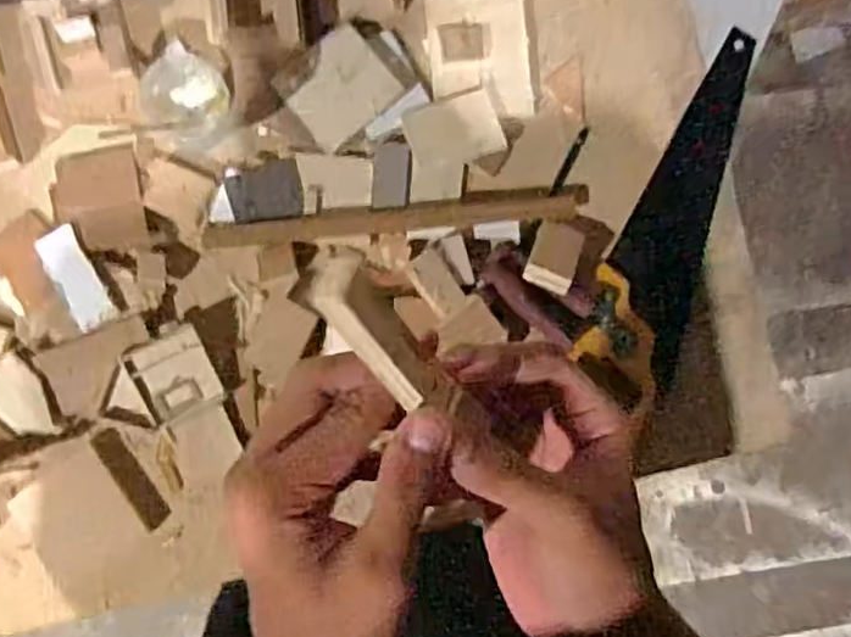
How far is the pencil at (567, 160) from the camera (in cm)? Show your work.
Edge pixels: (587, 126), (554, 194)
Physical size across the view ~ 6.9 cm
Apparent size = sqrt((587 - 554)**2 + (194 - 126)**2) = 76 px
Focal length ~ 790 px
Depth = focal length * physical size / apparent size = 790 * 6.9 / 76 = 71.7 cm
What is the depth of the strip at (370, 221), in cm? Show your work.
Edge pixels: (200, 238), (588, 199)
Physical size across the view ~ 34.2 cm
Apparent size = sqrt((588 - 200)**2 + (238 - 199)**2) = 390 px
Depth = focal length * physical size / apparent size = 790 * 34.2 / 390 = 69.3 cm
